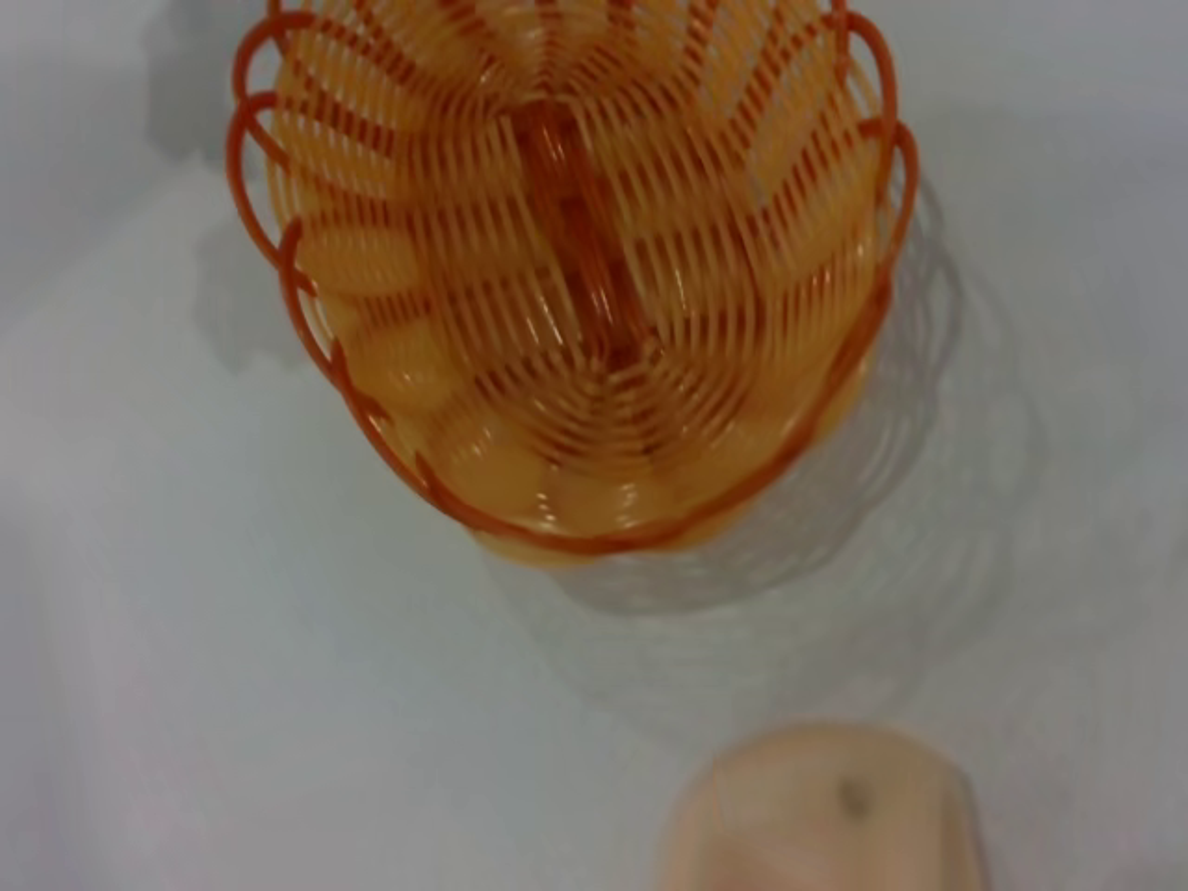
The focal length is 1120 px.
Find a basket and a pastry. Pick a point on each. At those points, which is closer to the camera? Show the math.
Basket: pixel (576, 277), depth ≈ 26.7 cm
Pastry: pixel (825, 819), depth ≈ 23.2 cm
Compare the depths: 23.2 < 26.7
Closer to the camera: pastry
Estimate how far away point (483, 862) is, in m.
0.242
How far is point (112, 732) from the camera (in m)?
0.262
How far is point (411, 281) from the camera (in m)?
0.269
